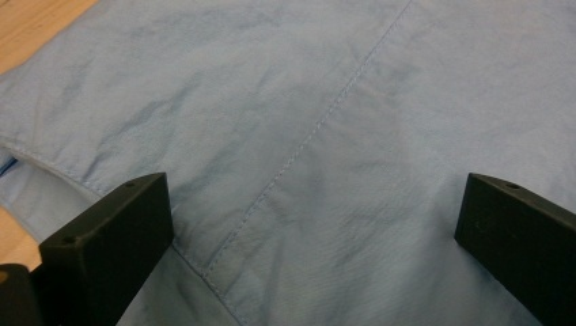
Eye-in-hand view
The spot at x=188, y=309 and the spot at x=340, y=95: how much farther off is the second one? A rough figure will do.

4 centimeters

the depth at the cloth located at x=326, y=136?
A. 56 centimeters B. 26 centimeters C. 122 centimeters D. 12 centimeters

D

Find out if the spot at x=425, y=143 is farther than 5 centimeters from the camera
A. Yes B. No

A

Checking: how far is the spot at x=193, y=129 from my camera right now?
A. 6 centimeters B. 12 centimeters

B

Report the depth value at the spot at x=360, y=72.
A. 25 centimeters B. 13 centimeters

B

How far does the camera sit from the spot at x=416, y=207?
A. 11 centimeters B. 5 centimeters

A

depth from camera for the spot at x=243, y=155
A. 6 centimeters B. 12 centimeters

B

